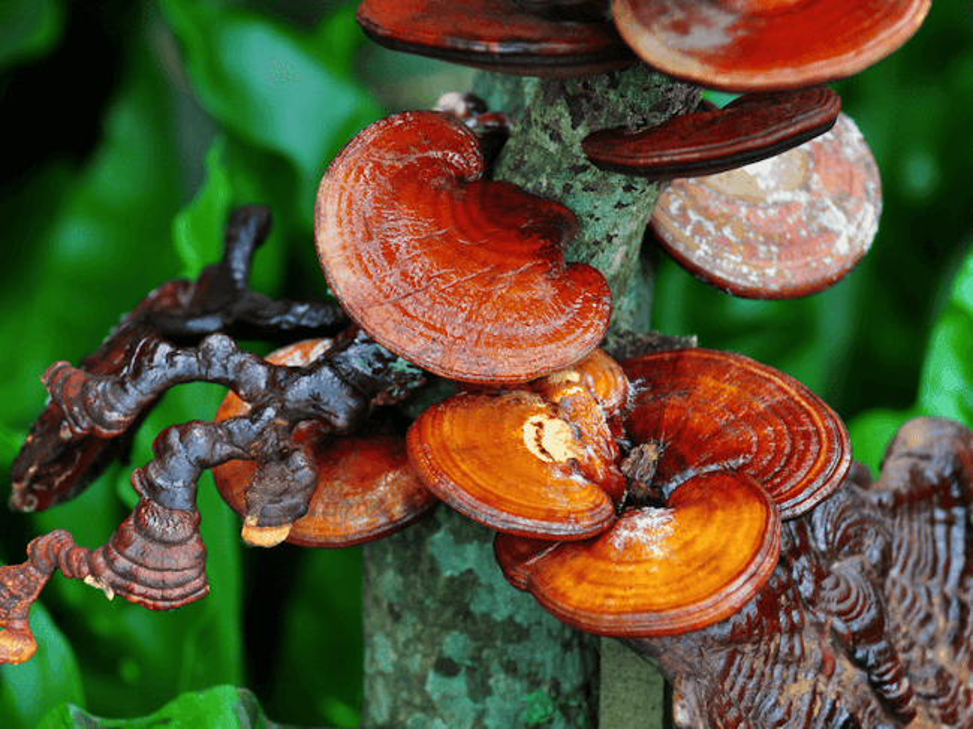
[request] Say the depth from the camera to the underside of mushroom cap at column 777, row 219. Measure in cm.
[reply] 52.6
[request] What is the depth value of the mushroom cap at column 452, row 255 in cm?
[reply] 40.5
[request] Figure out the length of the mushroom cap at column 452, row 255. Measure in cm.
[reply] 10.8
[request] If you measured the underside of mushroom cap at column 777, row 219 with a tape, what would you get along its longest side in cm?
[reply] 10.0
